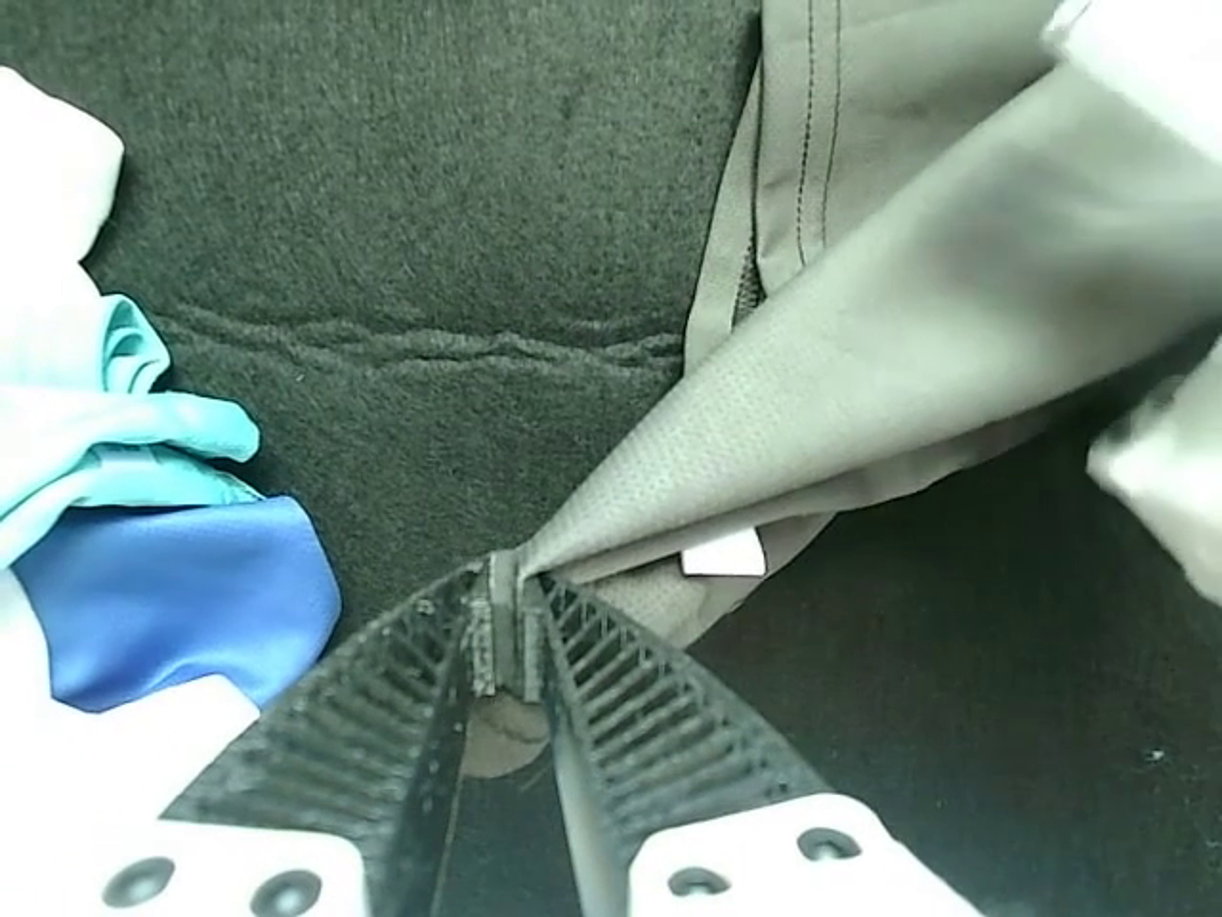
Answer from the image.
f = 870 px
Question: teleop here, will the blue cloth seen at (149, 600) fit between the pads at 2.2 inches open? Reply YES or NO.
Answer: YES.

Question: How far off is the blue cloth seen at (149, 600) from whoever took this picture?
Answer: 20.3 centimetres.

